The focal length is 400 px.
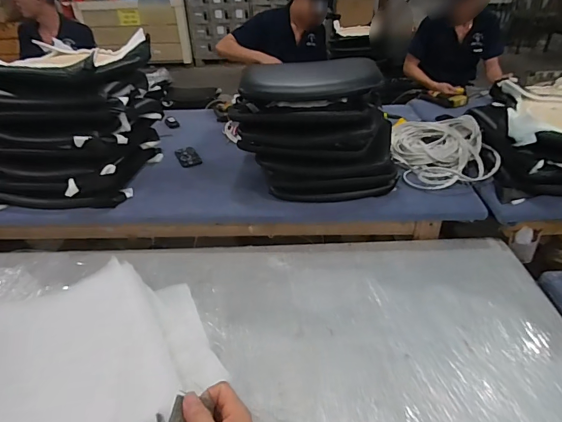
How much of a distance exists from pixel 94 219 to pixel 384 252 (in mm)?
1013

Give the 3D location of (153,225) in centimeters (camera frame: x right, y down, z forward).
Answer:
(-45.3, 5.3, 140.1)

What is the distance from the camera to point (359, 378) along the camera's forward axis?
933 mm

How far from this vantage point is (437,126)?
1676 mm

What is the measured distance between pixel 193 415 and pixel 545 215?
128.4 centimetres

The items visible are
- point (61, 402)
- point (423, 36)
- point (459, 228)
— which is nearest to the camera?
point (61, 402)

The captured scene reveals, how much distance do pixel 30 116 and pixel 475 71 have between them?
2.316 m

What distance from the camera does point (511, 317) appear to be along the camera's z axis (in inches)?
41.23

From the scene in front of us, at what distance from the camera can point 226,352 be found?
977 mm

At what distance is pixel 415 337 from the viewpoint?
3.367 ft

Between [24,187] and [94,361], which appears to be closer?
[94,361]

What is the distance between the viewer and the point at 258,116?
120.3 centimetres

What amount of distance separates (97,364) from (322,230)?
80.2 centimetres

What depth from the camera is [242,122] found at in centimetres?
124.8

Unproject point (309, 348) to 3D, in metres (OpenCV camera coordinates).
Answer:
(0.073, 0.348, 1.006)

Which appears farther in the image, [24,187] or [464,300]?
[24,187]

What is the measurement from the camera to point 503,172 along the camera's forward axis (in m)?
1.319

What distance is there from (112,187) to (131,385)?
721 mm

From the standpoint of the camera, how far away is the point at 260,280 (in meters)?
1.221

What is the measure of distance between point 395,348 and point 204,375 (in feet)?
1.564

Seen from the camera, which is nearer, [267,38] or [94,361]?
[94,361]

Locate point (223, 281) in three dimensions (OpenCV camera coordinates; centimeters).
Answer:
(-17.8, 21.7, 121.9)

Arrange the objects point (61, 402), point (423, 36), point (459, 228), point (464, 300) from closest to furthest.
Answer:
point (61, 402), point (464, 300), point (459, 228), point (423, 36)
